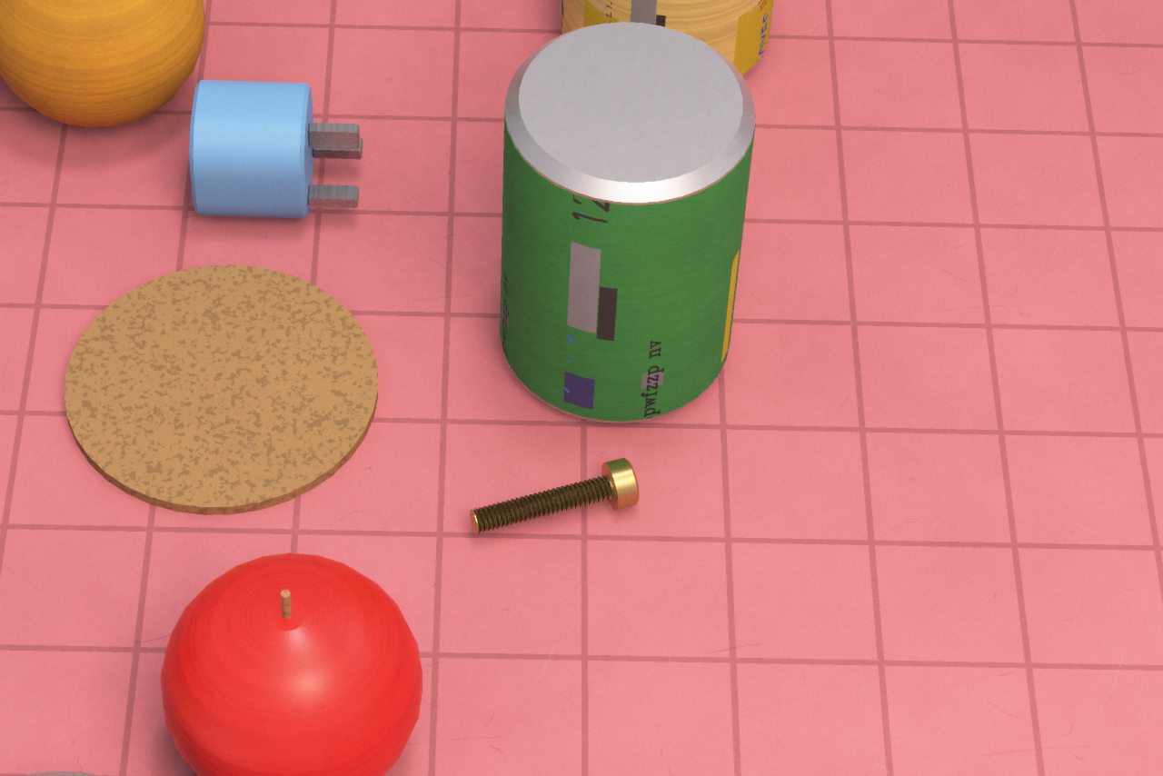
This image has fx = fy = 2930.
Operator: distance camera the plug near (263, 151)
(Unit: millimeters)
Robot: 941 mm
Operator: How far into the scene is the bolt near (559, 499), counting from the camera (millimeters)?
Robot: 891 mm
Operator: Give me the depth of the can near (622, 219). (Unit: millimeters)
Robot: 844 mm
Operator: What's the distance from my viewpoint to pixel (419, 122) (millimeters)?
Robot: 1003 mm
